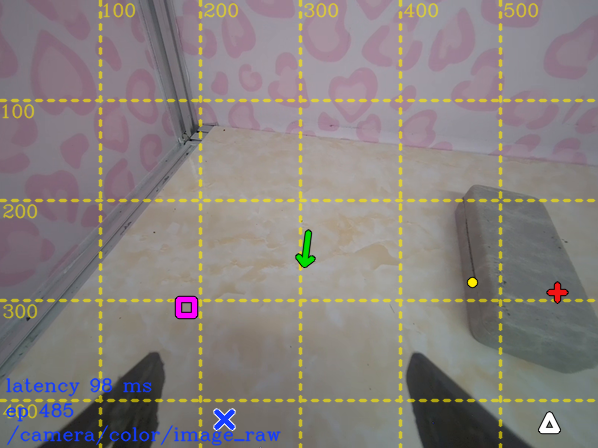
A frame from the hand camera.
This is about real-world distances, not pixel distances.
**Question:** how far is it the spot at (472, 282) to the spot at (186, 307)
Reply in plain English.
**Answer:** Somewhere around 244 mm.

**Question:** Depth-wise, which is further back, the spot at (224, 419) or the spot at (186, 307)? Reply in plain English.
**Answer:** It's the spot at (186, 307).

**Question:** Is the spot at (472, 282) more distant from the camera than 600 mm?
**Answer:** No

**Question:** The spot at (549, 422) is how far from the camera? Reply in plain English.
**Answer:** The spot at (549, 422) sits about 173 mm away.

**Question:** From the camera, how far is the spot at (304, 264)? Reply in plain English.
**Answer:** I'd say 245 mm.

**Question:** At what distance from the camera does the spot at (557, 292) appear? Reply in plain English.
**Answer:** It's 198 mm away.

